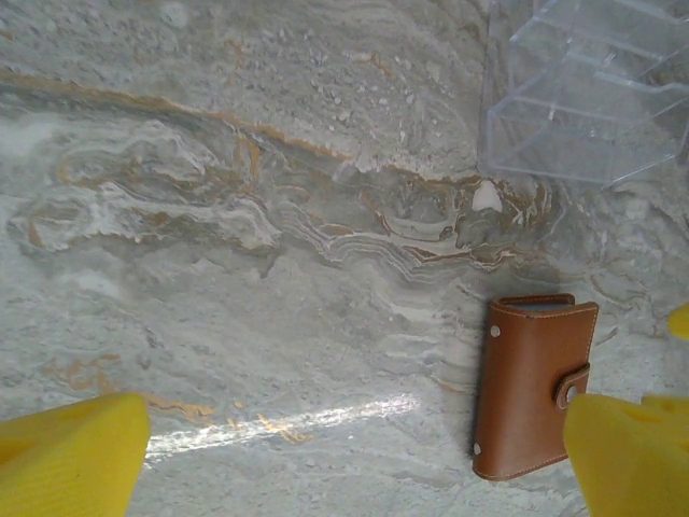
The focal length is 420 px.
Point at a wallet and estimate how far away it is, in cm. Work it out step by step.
Location: (539, 336)
Endpoints: (524, 473), (545, 295)
Span in the image = sqrt((545 - 524)**2 + (473 - 295)**2) = 179 px
True span ~ 10.7 cm
Distance = focal length * true span / span in the image = 420 * 10.7 / 179 = 25.1 cm
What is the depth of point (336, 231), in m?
0.211
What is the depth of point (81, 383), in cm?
17.5
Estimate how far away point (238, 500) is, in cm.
20.7
